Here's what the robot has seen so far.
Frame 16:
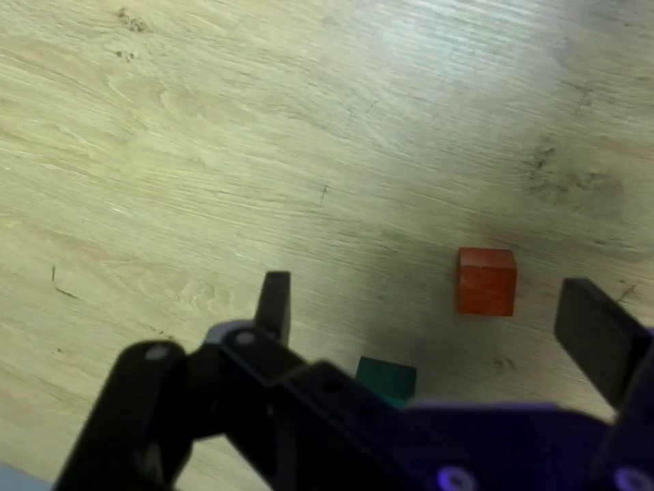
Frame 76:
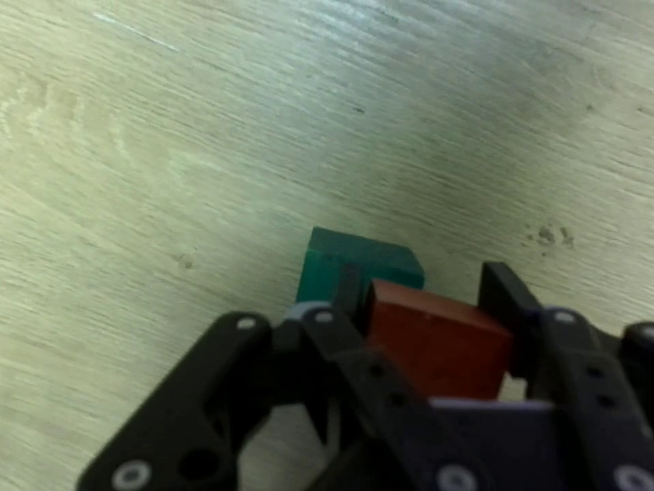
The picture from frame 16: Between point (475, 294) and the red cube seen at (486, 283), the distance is 1.2 centimeters.
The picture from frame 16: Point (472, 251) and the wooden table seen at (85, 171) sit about 33.9 centimeters from each other.
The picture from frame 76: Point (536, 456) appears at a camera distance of 8.5 centimeters.
